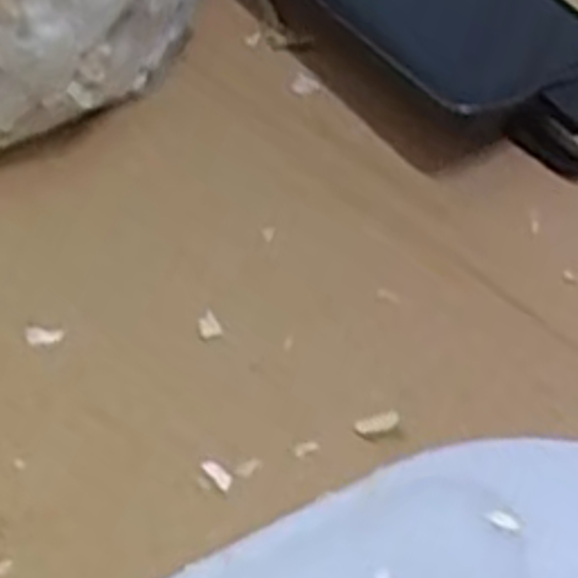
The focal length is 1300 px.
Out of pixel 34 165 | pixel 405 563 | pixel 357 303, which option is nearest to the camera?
pixel 405 563

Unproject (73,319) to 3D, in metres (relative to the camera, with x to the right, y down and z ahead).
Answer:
(-0.060, 0.008, 0.373)

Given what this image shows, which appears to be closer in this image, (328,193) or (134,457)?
(134,457)

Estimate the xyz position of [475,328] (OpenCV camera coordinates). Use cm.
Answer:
(5.1, 1.1, 35.6)

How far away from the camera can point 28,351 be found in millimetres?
369

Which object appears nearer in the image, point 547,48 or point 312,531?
point 312,531

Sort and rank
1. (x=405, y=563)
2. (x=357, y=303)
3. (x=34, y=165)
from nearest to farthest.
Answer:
(x=405, y=563) < (x=357, y=303) < (x=34, y=165)

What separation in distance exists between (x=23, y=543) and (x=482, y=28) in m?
0.216

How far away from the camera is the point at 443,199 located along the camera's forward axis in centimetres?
38.3

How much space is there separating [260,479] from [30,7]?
154mm

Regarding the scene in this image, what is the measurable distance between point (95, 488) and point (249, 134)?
0.122 metres

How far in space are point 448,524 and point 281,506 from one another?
1.68 inches

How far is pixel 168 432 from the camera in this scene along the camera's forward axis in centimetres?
35.0

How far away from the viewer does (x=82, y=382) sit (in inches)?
14.24

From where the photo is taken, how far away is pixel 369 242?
376mm

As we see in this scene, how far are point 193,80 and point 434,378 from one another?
0.136 m

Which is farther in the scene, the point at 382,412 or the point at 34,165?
the point at 34,165

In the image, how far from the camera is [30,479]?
348 mm

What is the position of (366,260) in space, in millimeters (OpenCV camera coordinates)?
(22, -8, 372)

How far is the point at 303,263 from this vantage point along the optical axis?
1.225 ft

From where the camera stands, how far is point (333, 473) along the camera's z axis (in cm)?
33.8

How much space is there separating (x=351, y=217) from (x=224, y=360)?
2.28 inches

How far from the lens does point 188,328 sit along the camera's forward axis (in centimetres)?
36.6
